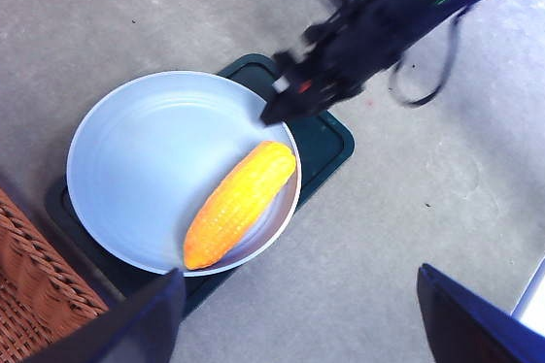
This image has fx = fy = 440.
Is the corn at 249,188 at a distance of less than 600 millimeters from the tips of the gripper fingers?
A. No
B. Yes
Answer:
B
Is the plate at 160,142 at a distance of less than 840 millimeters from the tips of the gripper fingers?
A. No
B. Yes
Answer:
B
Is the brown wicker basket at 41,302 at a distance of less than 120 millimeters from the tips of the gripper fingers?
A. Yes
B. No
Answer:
B
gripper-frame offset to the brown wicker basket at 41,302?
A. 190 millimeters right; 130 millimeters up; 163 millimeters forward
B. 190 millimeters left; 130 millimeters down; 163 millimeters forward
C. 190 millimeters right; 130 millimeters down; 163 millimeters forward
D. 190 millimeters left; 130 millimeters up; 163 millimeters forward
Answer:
B
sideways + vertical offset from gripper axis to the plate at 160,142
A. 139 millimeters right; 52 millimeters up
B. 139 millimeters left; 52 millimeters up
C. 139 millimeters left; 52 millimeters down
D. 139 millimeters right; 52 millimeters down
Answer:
C
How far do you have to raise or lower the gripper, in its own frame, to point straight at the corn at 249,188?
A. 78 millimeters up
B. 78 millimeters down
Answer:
B
